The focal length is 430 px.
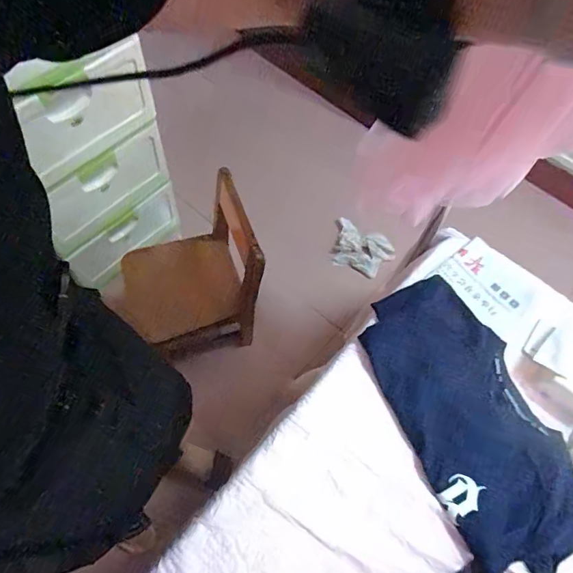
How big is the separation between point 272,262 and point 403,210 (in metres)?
0.655

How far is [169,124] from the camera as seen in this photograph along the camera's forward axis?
4.359ft

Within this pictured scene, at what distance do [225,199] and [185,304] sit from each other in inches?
12.43

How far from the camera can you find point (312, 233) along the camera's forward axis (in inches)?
56.13

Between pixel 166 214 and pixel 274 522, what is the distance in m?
0.997

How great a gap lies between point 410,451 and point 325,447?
13.4 cm

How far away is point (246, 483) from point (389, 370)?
0.291 metres

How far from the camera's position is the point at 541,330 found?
76.4cm

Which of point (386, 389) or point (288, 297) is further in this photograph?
point (288, 297)

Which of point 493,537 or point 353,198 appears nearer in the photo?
point 493,537

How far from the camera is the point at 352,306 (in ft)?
4.642

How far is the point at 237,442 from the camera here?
1170 mm

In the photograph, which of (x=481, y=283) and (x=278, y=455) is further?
(x=481, y=283)

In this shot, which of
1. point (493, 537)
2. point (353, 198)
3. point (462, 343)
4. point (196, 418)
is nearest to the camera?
point (493, 537)

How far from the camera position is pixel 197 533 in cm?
60.0

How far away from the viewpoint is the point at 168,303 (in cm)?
111.2

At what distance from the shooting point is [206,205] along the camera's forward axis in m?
1.474

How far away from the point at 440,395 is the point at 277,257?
0.844 meters

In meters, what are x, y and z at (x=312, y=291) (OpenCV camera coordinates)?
(0.086, 0.016, 1.443)

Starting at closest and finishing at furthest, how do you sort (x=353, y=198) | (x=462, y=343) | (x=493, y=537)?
1. (x=493, y=537)
2. (x=462, y=343)
3. (x=353, y=198)

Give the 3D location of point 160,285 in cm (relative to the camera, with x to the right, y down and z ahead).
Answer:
(-32.7, -0.2, 112.0)

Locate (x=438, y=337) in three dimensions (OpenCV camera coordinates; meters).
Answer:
(0.258, 0.087, 0.737)

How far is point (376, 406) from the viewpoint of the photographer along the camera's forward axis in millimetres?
701
